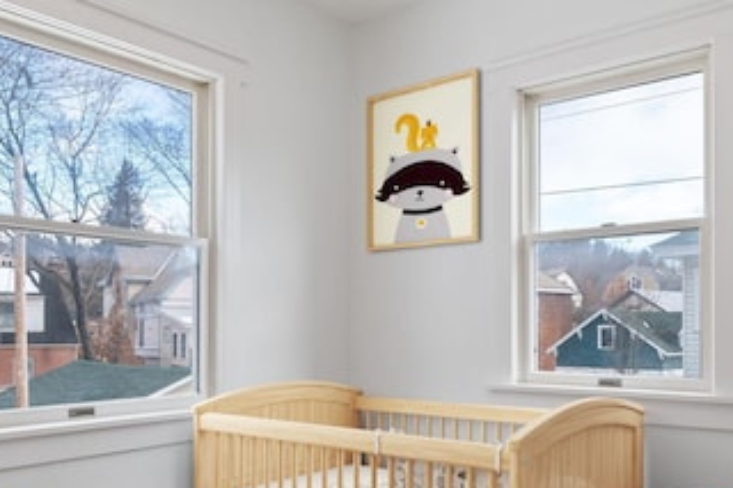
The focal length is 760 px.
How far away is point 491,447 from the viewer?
1995mm

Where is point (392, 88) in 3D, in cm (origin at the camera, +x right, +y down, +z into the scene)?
(12, -70, 351)

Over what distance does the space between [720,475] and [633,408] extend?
1.18 feet

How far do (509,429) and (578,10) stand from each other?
5.25 ft

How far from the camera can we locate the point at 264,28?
3.31 metres

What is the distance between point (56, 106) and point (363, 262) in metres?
1.46

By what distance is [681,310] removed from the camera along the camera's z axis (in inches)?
103

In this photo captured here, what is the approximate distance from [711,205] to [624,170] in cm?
39

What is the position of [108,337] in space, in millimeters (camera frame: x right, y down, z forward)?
(-919, 342, 2758)

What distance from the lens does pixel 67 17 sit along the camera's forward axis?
2643mm

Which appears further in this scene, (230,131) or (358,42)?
(358,42)

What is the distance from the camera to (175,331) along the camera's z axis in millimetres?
2966

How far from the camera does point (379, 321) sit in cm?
346

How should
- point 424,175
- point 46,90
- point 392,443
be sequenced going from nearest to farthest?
point 392,443
point 46,90
point 424,175

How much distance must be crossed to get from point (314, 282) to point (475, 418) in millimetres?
1004

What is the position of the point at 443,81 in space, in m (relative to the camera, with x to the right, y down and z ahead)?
(0.33, -0.68, 3.27)

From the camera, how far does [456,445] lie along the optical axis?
2.05m

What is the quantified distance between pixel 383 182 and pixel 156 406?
1389mm

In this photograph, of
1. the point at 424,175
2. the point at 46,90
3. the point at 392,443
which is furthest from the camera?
the point at 424,175

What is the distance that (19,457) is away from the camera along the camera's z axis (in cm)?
240

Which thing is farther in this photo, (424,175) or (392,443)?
(424,175)

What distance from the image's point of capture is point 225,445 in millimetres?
2735

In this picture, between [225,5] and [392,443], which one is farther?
[225,5]
